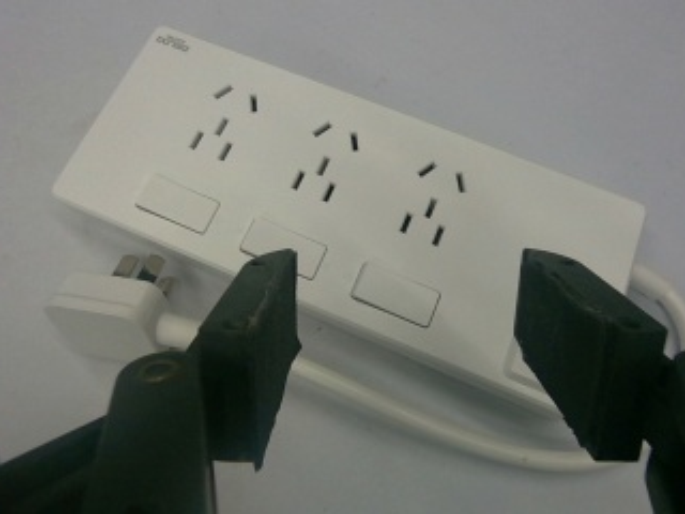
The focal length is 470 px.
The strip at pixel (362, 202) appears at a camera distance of 6.9 in.
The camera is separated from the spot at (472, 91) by 8.4 in.
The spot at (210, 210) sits 6.9 in from the camera.
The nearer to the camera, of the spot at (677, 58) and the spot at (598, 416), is the spot at (598, 416).
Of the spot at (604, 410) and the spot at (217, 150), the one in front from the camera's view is the spot at (604, 410).
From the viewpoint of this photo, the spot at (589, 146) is 8.0 in away.
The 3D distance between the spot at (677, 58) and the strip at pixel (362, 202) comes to 6.8 in.
